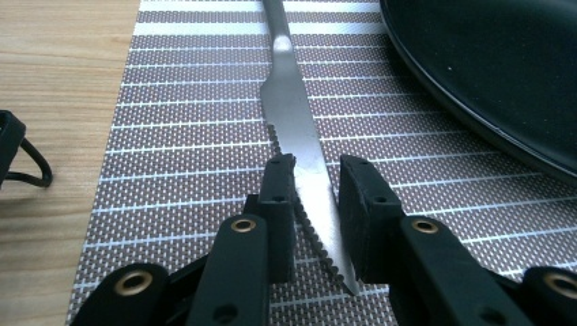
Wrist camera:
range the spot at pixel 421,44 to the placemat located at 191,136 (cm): 12.3
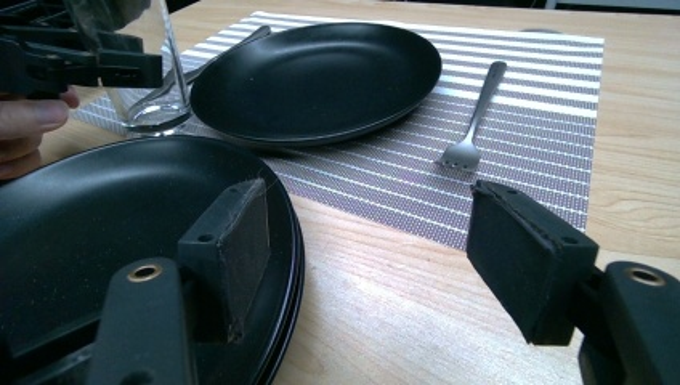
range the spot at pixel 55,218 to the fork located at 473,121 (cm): 28.7
